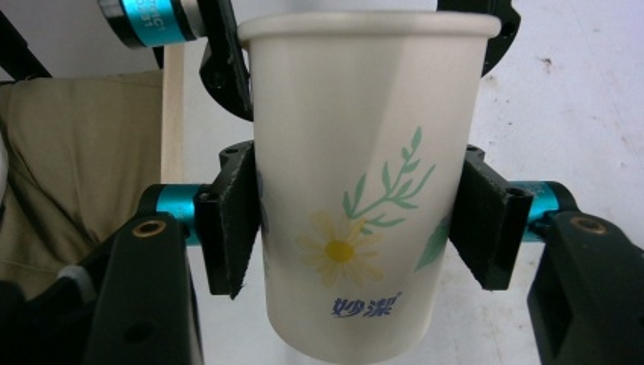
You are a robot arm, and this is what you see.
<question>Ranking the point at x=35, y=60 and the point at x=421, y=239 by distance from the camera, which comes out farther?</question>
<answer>the point at x=35, y=60</answer>
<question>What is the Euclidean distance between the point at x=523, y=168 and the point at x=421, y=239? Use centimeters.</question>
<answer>18.4 centimetres</answer>
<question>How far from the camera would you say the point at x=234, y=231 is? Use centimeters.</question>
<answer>7.0 centimetres</answer>
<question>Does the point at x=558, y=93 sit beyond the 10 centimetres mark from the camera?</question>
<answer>yes</answer>
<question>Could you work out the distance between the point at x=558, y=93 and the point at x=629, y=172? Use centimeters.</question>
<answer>7.0 centimetres</answer>
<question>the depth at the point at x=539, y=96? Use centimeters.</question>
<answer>23.3 centimetres</answer>
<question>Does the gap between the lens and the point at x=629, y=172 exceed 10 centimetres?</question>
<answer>yes</answer>
